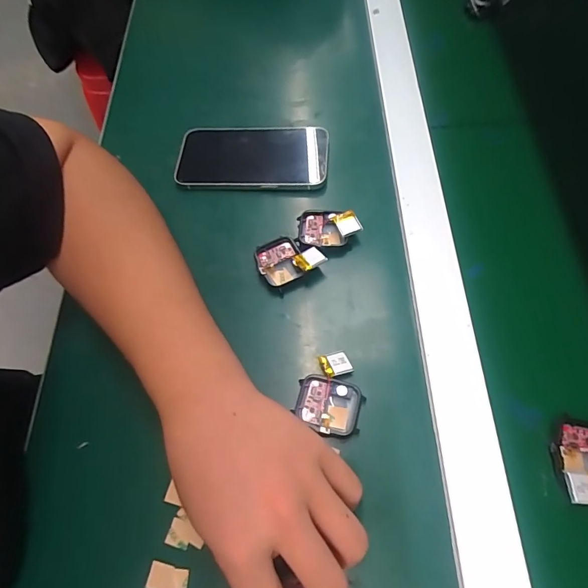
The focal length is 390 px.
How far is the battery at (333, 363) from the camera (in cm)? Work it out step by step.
Edge pixels: (320, 368), (349, 360)
True size across the view ≈ 2.2 cm
Apparent size = √((349 − 320)² + (368 − 360)²) = 30 px
Depth = focal length × true size / apparent size = 390 × 2.2 / 30 = 28.6 cm
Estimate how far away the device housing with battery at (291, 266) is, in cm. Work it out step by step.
Edge pixels: (261, 276), (316, 247)
True size across the view ≈ 5.1 cm
Apparent size = √((316 − 261)² + (276 − 247)²) = 62 px
Depth = focal length × true size / apparent size = 390 × 5.1 / 62 = 32.1 cm
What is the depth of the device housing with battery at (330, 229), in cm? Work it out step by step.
Edge pixels: (298, 229), (362, 228)
True size across the view ≈ 5.5 cm
Apparent size = √((362 − 298)² + (229 − 228)²) = 64 px
Depth = focal length × true size / apparent size = 390 × 5.5 / 64 = 33.5 cm
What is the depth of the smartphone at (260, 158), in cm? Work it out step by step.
Edge pixels: (177, 159), (328, 159)
True size across the view ≈ 14.6 cm
Apparent size = 328 − 177 = 151 px
Depth = focal length × true size / apparent size = 390 × 14.6 / 151 = 37.7 cm
